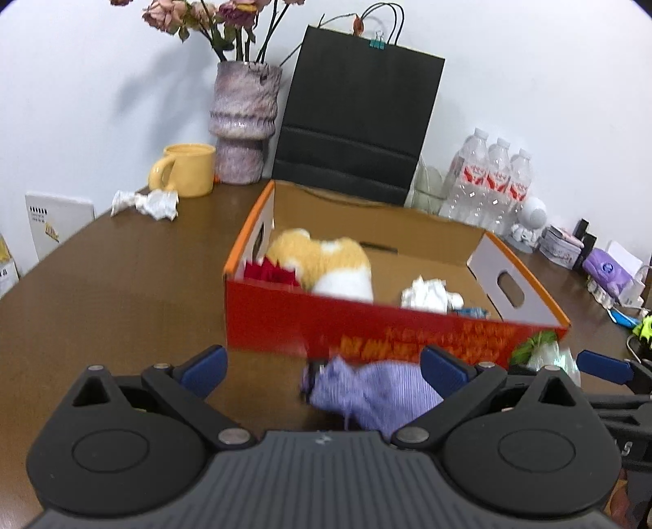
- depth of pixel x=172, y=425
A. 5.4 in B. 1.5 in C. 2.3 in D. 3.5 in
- C
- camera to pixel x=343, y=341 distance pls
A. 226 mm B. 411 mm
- A
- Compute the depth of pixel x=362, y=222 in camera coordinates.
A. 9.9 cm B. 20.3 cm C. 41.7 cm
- C
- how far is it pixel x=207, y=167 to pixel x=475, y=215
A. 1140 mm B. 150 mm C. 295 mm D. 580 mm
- D
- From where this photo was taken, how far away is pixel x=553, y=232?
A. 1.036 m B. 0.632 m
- B
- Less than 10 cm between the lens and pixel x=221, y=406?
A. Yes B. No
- B
